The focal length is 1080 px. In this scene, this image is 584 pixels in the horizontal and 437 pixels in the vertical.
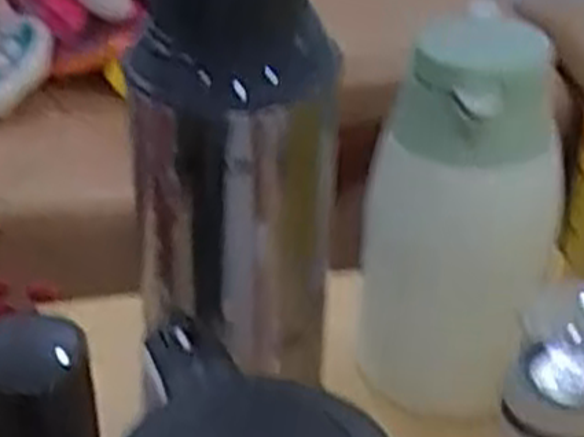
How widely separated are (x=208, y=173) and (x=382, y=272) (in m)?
0.38

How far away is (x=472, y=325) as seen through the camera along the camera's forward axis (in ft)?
3.21

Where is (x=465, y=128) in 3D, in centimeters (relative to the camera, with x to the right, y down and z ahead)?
(11.1, -5.7, 70.5)

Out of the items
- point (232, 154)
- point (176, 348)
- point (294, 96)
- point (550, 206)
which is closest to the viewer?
point (176, 348)

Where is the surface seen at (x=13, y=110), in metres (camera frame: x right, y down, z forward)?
(-0.358, -0.138, 1.378)

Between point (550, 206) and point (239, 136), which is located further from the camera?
point (550, 206)

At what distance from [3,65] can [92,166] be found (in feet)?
1.01

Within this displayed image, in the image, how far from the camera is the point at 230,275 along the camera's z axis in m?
0.70

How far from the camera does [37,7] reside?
1.50 m

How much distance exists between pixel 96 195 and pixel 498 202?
1.572 feet

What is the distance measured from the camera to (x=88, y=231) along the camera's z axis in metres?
1.08

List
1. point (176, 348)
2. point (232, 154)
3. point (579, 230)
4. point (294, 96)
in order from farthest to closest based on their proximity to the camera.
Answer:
point (579, 230) → point (294, 96) → point (232, 154) → point (176, 348)

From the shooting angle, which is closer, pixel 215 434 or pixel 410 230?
pixel 215 434

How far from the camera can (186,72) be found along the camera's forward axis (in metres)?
0.61

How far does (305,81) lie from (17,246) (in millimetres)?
559

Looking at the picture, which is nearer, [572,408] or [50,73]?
[572,408]

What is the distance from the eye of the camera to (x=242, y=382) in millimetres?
513

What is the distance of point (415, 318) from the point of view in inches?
39.92

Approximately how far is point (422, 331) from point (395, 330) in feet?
0.12

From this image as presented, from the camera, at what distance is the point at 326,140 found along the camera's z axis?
2.403ft

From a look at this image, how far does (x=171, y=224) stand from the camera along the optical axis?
693 millimetres

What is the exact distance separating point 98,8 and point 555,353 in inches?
42.49

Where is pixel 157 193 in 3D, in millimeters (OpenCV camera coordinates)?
(-87, -16, 693)
